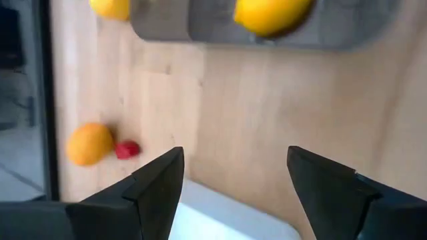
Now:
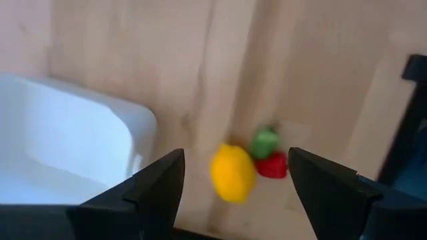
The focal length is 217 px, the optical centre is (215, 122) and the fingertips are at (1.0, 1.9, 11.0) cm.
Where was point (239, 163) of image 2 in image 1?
out of view
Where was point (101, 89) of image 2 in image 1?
[241, 198]
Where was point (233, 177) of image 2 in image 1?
out of view
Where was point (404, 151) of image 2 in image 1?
out of view
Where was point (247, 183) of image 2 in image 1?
out of view
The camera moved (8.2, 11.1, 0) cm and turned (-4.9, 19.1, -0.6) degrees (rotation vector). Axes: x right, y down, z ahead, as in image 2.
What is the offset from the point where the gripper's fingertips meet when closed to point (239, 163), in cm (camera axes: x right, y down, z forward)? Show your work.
In image 1: out of view, so can't triangulate
Depth by eye ≈ 22.8 cm
Right of the camera = (x - centre x) · depth / focal length = (239 - 215) · 22.8 / 217 = 2.5 cm
Down from the camera = (y - centre y) · depth / focal length = (163 - 122) · 22.8 / 217 = 4.3 cm
From the fingertips = (right, down, depth) - fingertips = (2.5, 4.3, 22.8) - (1.0, 1.9, 11.0) = (1.5, 2.4, 11.8) cm
Between the fingers? no
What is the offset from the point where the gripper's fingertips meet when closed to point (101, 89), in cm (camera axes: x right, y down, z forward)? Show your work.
In image 1: (241, 198)
Lens distortion: small
Without the rotation = (241, 198) rotated by (4.9, -19.1, 0.6) degrees = (167, 179)
Disparity in y = 179 - 89 = 90 px
Pixels from centre = 179 - 122 = 57 px
Depth = (focal length · move down - pixels from centre · move ahead) / disparity = (217 · 11.1 - 57 · 0) / 90 = (2408.7 - 0) / 90 = 2408.7 / 90 = 26.8 cm
Right of the camera = (x - centre x) · depth / focal length = (101 - 215) · 26.8 / 217 = -14.1 cm
Down from the camera = (y - centre y) · depth / focal length = (89 - 122) · 26.8 / 217 = -4.1 cm
From the fingertips = (right, down, depth) - fingertips = (-14.1, -4.1, 26.8) - (1.0, 1.9, 11.0) = (-15.1, -6.0, 15.8) cm
Between the fingers? no
